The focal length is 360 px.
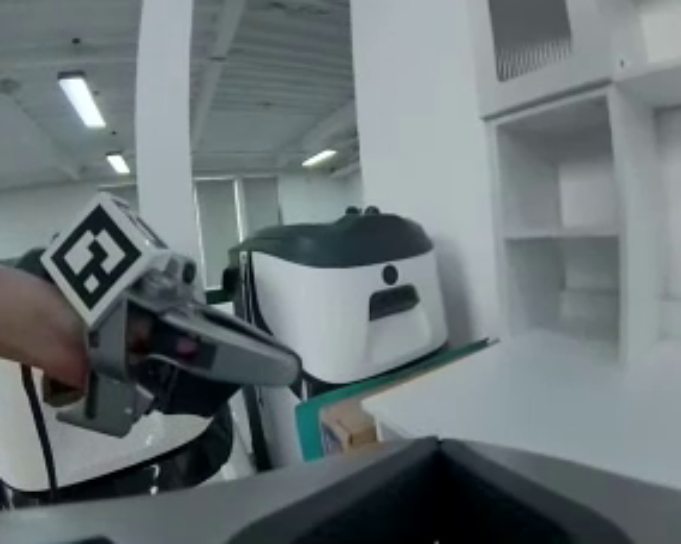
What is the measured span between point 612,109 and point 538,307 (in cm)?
50.0

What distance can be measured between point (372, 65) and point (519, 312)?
4.430 ft

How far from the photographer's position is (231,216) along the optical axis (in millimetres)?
6102

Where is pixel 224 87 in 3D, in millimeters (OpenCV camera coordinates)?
(-1255, -1847, 3497)

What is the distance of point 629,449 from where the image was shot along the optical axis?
0.32 meters

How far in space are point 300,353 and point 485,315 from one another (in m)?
0.61

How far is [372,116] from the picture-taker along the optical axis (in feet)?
5.25

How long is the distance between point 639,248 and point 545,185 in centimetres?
33.5

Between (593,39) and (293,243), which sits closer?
(593,39)

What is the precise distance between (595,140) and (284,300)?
0.89m

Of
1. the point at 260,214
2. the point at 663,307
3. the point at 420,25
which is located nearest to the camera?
the point at 663,307

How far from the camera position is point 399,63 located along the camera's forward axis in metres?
1.35

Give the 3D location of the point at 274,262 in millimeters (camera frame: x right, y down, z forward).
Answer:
(-177, -25, 985)

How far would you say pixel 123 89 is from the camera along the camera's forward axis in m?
3.08

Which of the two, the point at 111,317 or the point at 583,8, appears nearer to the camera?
the point at 111,317

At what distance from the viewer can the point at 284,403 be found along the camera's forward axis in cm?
98.1

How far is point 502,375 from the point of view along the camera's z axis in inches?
23.73

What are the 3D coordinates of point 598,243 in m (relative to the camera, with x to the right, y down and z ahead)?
(0.621, -0.068, 0.725)

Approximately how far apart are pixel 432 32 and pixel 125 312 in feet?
4.47

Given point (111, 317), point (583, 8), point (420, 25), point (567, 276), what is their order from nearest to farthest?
point (111, 317)
point (583, 8)
point (567, 276)
point (420, 25)

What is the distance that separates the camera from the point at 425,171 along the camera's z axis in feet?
4.27

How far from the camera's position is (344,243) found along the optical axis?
934 millimetres

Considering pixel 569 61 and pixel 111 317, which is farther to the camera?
pixel 569 61
